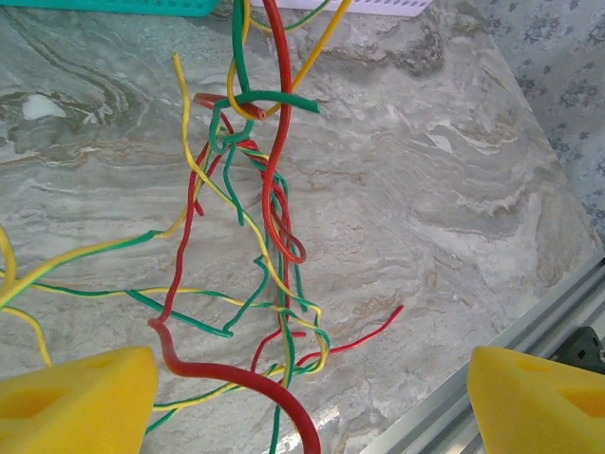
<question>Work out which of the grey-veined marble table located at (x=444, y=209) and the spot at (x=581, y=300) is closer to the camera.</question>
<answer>the grey-veined marble table located at (x=444, y=209)</answer>
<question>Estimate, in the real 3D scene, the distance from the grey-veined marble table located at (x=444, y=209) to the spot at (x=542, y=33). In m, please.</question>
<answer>about 0.398 m</answer>
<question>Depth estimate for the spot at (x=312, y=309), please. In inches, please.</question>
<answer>about 10.8 in</answer>
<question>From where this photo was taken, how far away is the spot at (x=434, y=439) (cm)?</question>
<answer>about 28.5 cm</answer>
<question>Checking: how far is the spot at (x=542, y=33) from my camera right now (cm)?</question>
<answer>about 55.8 cm</answer>
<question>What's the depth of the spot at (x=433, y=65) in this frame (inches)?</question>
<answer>about 17.6 in</answer>
